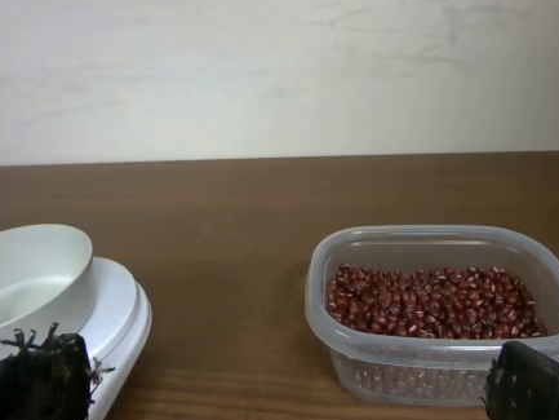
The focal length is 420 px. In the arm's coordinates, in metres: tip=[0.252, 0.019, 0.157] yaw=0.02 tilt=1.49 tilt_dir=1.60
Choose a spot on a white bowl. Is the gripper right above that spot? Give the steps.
White bowl: pixel (8, 283)
Where the gripper would land: below the picture
Offset right in the picture ≈ -0.236 m
Offset up in the picture ≈ 0.187 m
Picture right, in the arm's axes = (cos(yaw), sin(yaw)) = (cos(0.02), sin(0.02)) = (1.000, 0.020)
Picture up, in the arm's axes = (-sin(yaw), cos(yaw)) = (-0.020, 1.000)
Move = offset right × picture right + offset up × picture up = -0.236 × (1.000, 0.020) + 0.187 × (-0.020, 1.000) = (-0.240, 0.182) m
New position = tip + move = (0.252, 0.019) + (-0.240, 0.182) = (0.012, 0.201) m
Length of the move = √((-0.240)² + 0.182²) = 0.301 m
Lined up (within 0.02 m)? 0.301 ≥ 0.02, so no
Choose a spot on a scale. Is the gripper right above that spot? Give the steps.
Scale: pixel (114, 331)
Where the gripper would land: below the picture
Offset right in the picture ≈ -0.138 m
Offset up in the picture ≈ 0.145 m
Picture right, in the arm's axes = (cos(yaw), sin(yaw)) = (cos(0.02), sin(0.02)) = (1.000, 0.020)
Picture up, in the arm's axes = (-sin(yaw), cos(yaw)) = (-0.020, 1.000)
Move = offset right × picture right + offset up × picture up = -0.138 × (1.000, 0.020) + 0.145 × (-0.020, 1.000) = (-0.141, 0.142) m
New position = tip + move = (0.252, 0.019) + (-0.141, 0.142) = (0.111, 0.161) m
Length of the move = √((-0.141)² + 0.142²) = 0.200 m
Lined up (within 0.02 m)? 0.200 ≥ 0.02, so no
